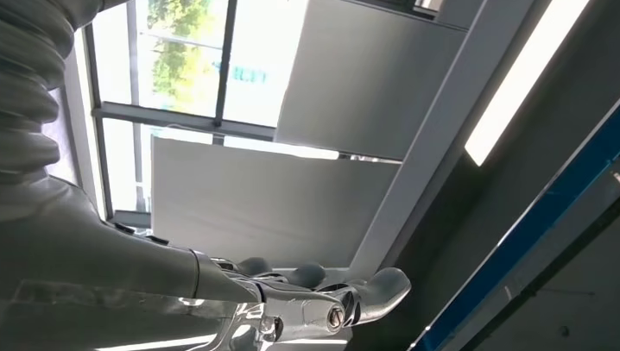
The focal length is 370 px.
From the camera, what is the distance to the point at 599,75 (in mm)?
1554

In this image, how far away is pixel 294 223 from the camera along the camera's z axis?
2.462 metres

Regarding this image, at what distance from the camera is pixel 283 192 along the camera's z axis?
91.43 inches

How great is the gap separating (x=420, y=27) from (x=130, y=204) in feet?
7.110

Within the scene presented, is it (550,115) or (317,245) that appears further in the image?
(317,245)

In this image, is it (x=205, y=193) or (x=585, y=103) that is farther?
(x=205, y=193)

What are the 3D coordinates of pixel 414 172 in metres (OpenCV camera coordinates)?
(0.640, -0.021, 2.268)

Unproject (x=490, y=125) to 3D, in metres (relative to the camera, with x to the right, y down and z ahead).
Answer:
(0.688, -0.191, 1.415)

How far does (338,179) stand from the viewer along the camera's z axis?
91.74 inches

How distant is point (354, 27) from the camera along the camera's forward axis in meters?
1.901

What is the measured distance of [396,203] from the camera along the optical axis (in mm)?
2401

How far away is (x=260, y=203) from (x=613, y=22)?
1.940m

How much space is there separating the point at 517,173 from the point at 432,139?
480 mm

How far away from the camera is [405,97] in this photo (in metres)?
2.143

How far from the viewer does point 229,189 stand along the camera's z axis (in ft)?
7.390

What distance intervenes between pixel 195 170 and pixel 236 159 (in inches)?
9.57

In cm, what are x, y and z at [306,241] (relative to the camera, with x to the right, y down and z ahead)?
(-2.6, 45.1, 255.4)

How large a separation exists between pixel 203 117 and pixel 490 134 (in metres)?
1.544

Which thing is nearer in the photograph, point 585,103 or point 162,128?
point 585,103

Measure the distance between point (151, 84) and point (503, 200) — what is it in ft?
6.659

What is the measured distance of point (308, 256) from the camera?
2.636 metres
